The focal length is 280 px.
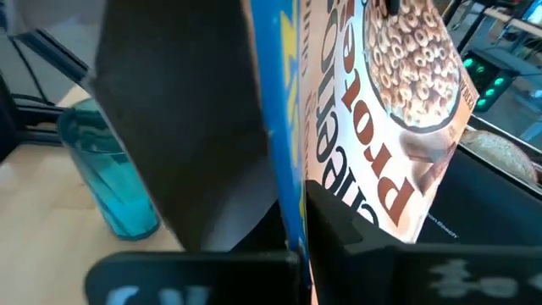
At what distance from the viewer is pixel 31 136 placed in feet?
1.354

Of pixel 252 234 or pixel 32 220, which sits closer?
pixel 252 234

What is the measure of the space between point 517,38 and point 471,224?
3.703 meters

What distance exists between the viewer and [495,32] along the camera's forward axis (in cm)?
300.5

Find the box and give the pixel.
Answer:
(288, 169)

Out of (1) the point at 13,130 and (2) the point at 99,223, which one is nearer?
(2) the point at 99,223

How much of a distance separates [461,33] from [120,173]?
4374 mm

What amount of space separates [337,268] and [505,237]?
303 mm

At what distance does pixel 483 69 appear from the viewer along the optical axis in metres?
2.862

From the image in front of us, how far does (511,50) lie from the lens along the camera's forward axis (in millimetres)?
2900

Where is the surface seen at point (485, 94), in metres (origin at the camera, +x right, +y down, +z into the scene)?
(2.261, -0.600, 2.852)

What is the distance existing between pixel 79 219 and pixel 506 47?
4013mm

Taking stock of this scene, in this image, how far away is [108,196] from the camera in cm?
27.4

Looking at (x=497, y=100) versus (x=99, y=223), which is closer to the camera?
(x=99, y=223)

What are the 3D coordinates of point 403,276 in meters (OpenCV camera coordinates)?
(0.017, 0.016, 0.035)

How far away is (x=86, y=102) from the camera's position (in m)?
0.267

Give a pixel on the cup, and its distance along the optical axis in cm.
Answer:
(110, 183), 26.4 cm

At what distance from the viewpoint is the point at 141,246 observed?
1.083ft

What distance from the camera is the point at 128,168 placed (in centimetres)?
26.1
